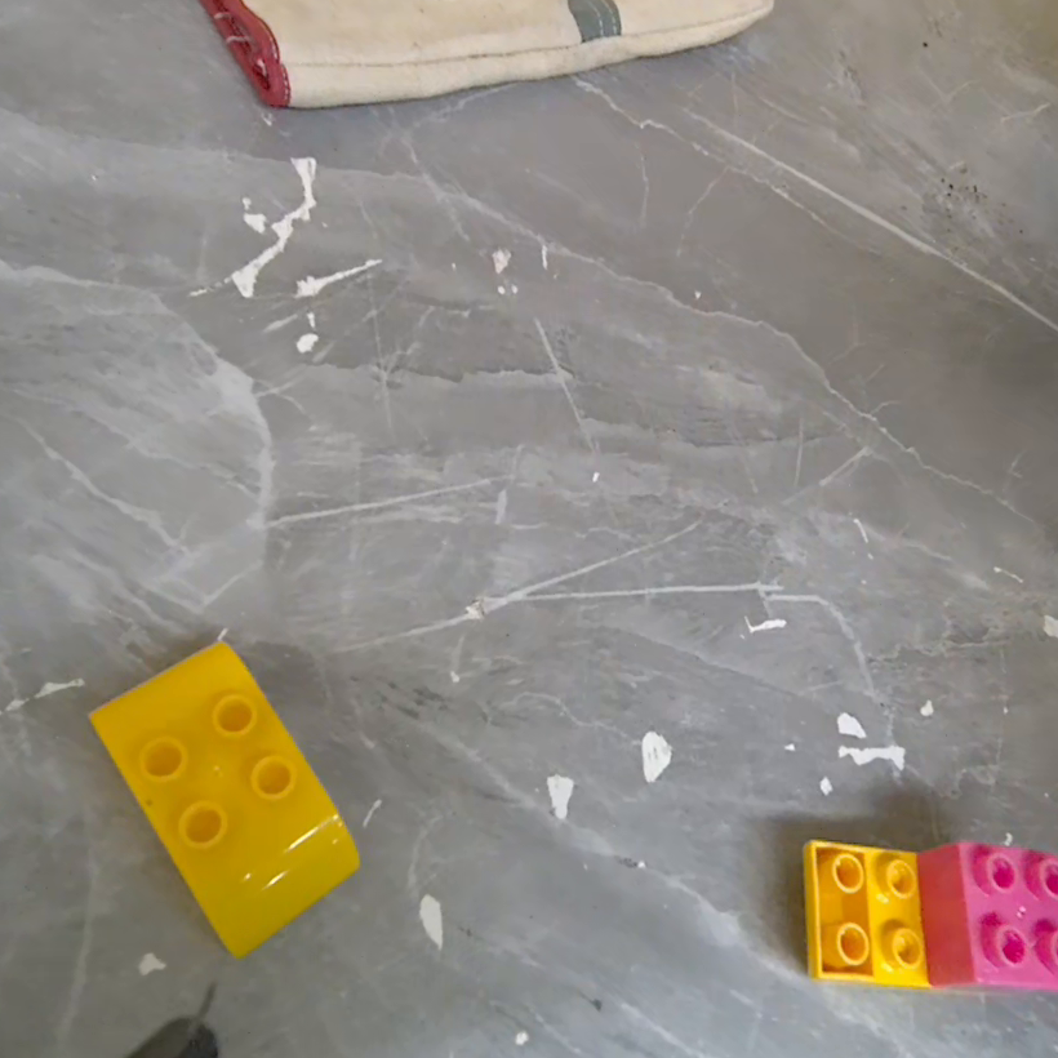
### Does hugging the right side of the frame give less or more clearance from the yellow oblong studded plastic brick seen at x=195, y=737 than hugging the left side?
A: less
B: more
B: more

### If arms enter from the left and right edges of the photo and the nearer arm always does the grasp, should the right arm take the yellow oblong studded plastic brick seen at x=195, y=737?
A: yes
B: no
B: no

